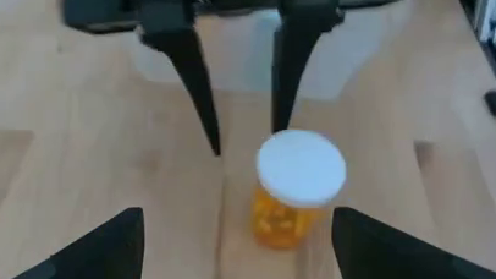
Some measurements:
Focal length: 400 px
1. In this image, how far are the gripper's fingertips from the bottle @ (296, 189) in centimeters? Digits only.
9.1
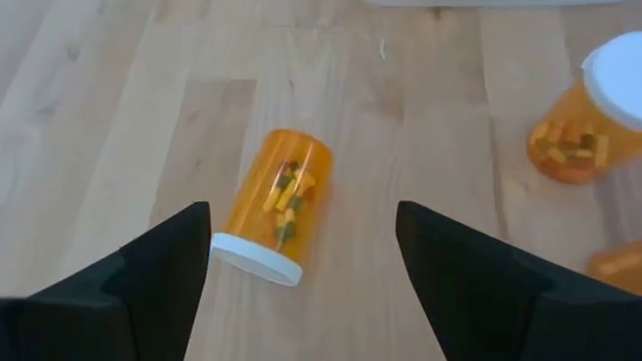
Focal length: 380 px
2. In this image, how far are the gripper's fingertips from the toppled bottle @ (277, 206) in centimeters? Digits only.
6.9
